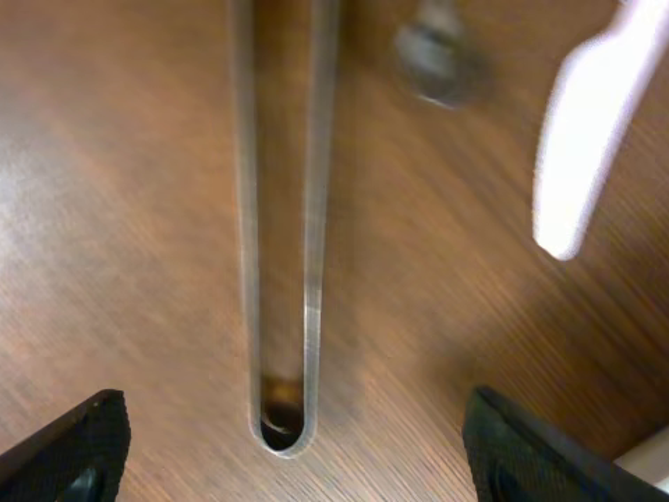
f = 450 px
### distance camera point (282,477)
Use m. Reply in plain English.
The z-distance from the camera to point (282,477) is 0.179 m.

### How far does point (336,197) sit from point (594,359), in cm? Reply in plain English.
Going straight from point (594,359) to point (336,197) covers 11.6 cm.

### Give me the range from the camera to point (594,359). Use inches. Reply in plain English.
Relative to the camera, point (594,359) sits at a depth of 7.1 in.

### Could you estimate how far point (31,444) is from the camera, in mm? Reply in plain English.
Point (31,444) is at a depth of 66 mm.

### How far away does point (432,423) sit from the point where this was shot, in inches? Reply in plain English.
The z-distance from the camera to point (432,423) is 7.1 in.

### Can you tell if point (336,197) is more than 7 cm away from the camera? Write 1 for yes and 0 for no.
1

